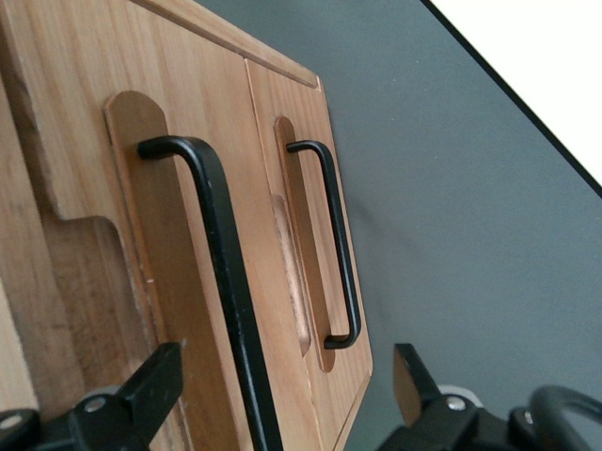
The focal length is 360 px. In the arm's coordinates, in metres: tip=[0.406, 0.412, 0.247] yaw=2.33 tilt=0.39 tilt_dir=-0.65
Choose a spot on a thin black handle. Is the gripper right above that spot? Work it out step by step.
Thin black handle: at (335, 342)
Where the gripper would land: (389, 230)
Error right in the picture ≈ -0.019 m
Error up in the picture ≈ -0.068 m
Picture right, in the arm's axes = (cos(yaw), sin(yaw)) = (cos(2.33), sin(2.33)) = (-0.688, 0.725)
Picture up, in the arm's axes = (-sin(yaw), cos(yaw)) = (-0.725, -0.688)
Move = error right * picture right + error up * picture up = -0.019 * (-0.688, 0.725) + (-0.068) * (-0.725, -0.688) = (0.062, 0.033) m
Goal = tip + move = (0.406, 0.412) + (0.062, 0.033) = (0.468, 0.445) m
Distance to move = sqrt(0.062^2 + 0.033^2) = 0.070 m
Lined up (within 0.02 m)? 0.070 >= 0.02, so no
